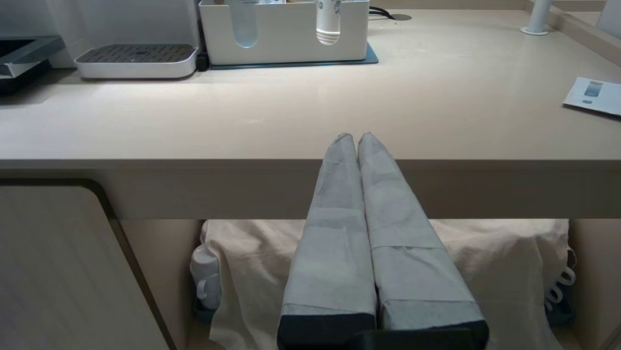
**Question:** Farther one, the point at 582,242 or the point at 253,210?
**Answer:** the point at 582,242

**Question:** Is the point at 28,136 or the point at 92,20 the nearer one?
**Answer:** the point at 28,136

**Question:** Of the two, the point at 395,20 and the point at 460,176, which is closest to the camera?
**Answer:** the point at 460,176

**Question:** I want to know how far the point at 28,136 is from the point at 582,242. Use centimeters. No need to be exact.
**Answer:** 95 cm

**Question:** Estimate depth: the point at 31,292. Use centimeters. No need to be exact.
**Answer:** 60 cm

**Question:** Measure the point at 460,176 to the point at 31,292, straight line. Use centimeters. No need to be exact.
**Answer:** 65 cm

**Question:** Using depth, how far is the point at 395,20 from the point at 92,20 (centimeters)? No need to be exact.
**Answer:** 63 cm

